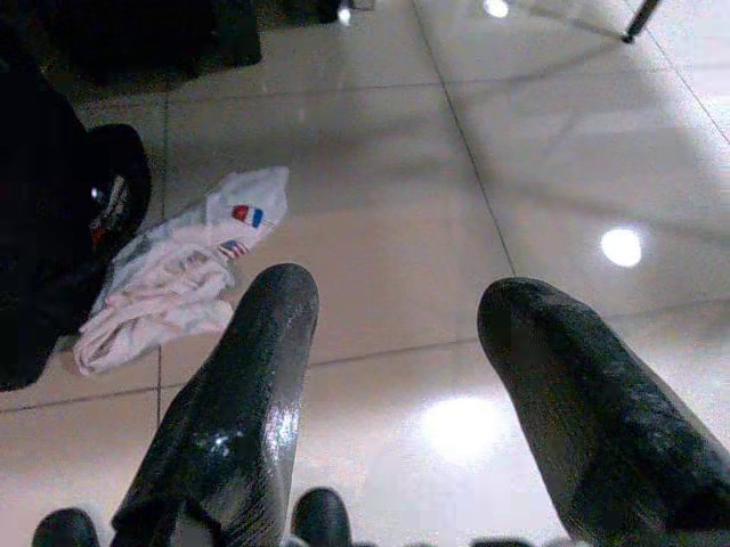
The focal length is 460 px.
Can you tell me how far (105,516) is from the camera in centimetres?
59.0

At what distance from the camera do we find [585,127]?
95.7 cm

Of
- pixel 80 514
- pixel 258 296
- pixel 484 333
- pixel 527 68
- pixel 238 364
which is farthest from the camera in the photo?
pixel 527 68

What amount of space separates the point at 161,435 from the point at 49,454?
0.717 meters

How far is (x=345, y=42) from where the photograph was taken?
1.026m

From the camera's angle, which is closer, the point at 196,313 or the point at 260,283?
the point at 260,283

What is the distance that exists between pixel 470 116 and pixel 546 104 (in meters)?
0.175

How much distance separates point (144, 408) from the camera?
0.654 m

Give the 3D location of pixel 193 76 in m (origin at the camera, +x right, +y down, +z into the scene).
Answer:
(-0.355, -0.394, 0.947)

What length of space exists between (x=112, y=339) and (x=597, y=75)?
1.095 meters

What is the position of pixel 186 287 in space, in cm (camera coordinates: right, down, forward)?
(-26.9, 2.9, 69.2)

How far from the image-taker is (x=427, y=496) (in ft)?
2.050

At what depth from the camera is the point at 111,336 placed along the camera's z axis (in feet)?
2.179

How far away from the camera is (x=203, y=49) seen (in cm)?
93.5

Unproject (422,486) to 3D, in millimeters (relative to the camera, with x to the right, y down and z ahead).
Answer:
(77, 298, 630)

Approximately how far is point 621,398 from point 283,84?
997mm

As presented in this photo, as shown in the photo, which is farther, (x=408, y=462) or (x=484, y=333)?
(x=408, y=462)

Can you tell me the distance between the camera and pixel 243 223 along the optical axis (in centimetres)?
77.9

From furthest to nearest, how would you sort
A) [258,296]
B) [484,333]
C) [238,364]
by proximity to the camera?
[484,333] → [258,296] → [238,364]

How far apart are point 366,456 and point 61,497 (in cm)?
40.0

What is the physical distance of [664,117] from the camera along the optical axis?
3.239ft

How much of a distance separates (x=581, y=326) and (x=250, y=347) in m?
0.052

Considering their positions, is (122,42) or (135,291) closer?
(135,291)
